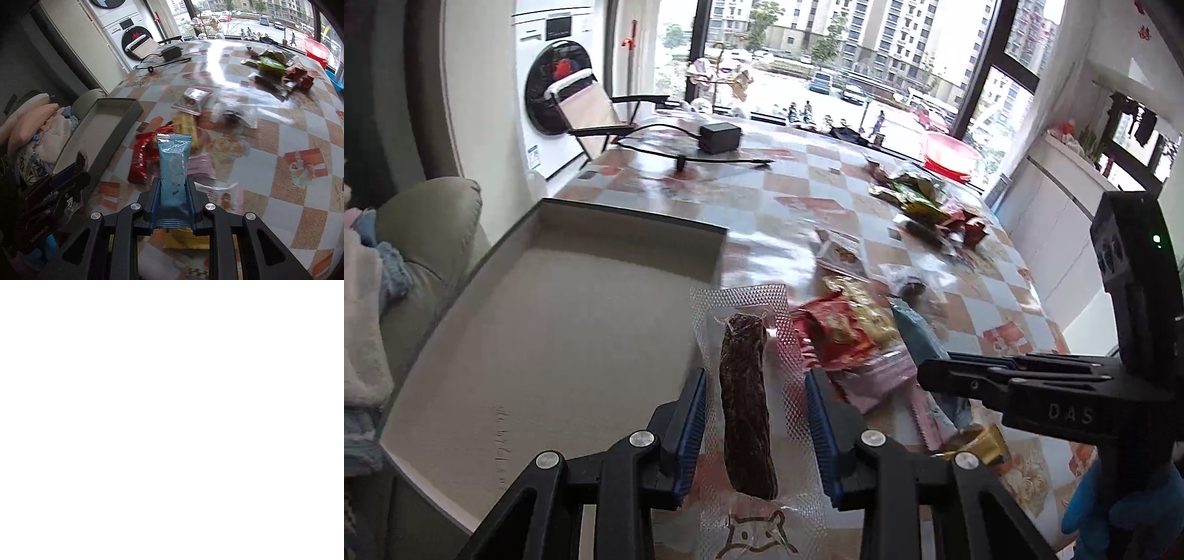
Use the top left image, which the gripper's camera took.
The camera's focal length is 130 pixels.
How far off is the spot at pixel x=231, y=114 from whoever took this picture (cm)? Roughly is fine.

19

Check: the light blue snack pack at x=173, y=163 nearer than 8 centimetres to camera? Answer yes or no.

No

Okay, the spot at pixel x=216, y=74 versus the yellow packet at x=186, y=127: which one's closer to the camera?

yellow packet at x=186, y=127

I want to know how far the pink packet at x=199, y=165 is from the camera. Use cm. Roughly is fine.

18

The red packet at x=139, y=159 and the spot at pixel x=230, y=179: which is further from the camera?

red packet at x=139, y=159

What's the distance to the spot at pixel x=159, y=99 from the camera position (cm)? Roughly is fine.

30

